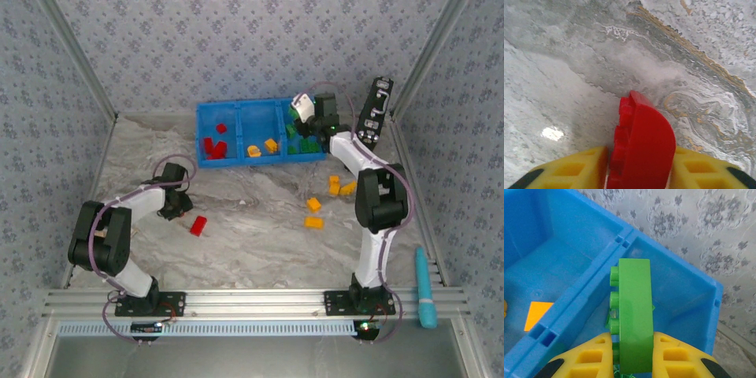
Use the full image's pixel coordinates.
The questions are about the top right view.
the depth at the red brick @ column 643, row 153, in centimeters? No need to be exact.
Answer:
6 cm
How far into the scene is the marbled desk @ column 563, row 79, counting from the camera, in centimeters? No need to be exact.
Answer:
8 cm
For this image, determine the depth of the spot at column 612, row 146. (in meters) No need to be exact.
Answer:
0.09 m
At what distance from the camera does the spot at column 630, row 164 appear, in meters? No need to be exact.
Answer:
0.06 m
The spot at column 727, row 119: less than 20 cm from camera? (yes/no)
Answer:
yes
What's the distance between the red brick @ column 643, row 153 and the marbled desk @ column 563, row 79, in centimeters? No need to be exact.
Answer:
6 cm
